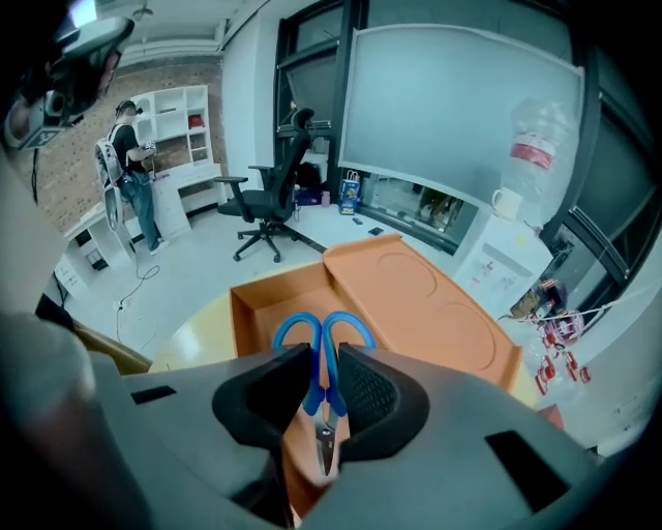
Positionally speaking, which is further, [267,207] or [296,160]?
[267,207]

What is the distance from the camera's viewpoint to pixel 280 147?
159.8 cm

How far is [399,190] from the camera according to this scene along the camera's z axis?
1.19 metres

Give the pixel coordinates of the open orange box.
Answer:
[254, 310]

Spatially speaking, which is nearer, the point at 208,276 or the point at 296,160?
the point at 296,160

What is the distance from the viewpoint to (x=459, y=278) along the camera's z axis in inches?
21.01

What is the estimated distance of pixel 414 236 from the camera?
114.0 cm

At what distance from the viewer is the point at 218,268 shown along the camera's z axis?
1.28 m

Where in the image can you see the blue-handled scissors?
(350,319)

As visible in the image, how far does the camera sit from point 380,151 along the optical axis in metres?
1.03

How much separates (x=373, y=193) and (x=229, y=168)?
7.287 ft

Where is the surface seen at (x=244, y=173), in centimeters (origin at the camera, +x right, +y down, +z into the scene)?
(-109.6, -123.1, 175.1)

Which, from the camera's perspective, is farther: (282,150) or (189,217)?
(189,217)

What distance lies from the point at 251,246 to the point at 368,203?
126.2 centimetres

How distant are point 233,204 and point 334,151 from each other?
0.96 metres

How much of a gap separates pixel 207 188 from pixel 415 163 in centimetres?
274.6

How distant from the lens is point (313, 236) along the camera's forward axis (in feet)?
4.59

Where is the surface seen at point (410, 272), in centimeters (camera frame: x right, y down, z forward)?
(10.9, 0.8, 19.3)

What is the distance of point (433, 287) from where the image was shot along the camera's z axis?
17.7 centimetres
